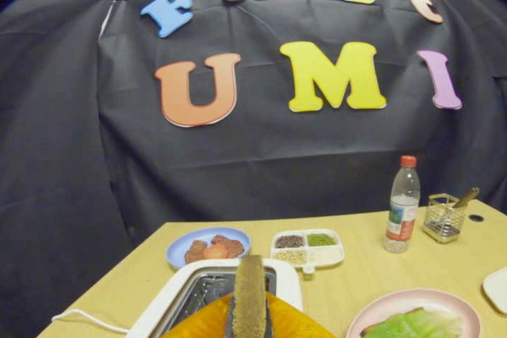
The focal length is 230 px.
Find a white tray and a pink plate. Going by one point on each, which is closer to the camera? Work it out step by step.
White tray: pixel (321, 255), depth ≈ 45.8 cm
Pink plate: pixel (404, 300), depth ≈ 26.5 cm
Depths: 26.5 < 45.8
Closer: pink plate
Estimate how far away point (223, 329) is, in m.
0.088
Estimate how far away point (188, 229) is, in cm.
71.6
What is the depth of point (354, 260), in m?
0.436
